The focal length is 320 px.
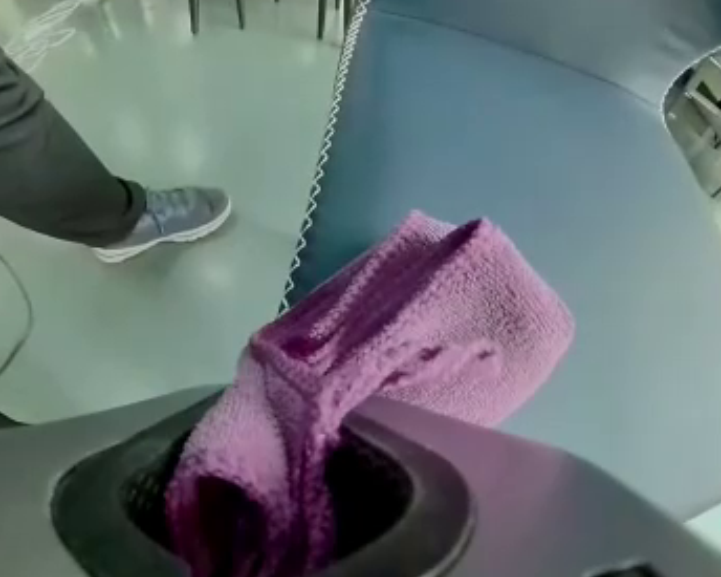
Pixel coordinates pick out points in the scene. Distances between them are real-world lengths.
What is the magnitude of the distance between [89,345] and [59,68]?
1283mm

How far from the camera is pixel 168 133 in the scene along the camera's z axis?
0.674 meters

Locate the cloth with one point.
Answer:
[403,328]

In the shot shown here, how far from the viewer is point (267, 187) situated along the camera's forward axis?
65.9 cm

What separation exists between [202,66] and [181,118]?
306 mm

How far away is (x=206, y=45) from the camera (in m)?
0.868

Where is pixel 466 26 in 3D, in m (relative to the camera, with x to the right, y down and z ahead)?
(0.117, -0.238, 0.244)

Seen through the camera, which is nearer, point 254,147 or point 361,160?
point 361,160

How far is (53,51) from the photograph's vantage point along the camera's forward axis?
2.477ft

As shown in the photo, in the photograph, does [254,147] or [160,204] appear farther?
[254,147]

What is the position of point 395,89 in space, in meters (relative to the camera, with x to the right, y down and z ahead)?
(0.031, -0.140, 0.204)

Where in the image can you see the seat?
[581, 202]

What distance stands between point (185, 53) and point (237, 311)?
102.5cm

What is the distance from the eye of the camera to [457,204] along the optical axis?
0.180 m

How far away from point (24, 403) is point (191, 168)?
0.630 meters

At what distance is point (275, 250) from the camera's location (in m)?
0.605

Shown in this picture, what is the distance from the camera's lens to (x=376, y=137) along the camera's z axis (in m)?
0.185

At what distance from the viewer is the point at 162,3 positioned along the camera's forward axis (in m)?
1.007

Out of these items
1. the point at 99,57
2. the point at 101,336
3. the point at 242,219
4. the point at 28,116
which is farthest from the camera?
the point at 99,57
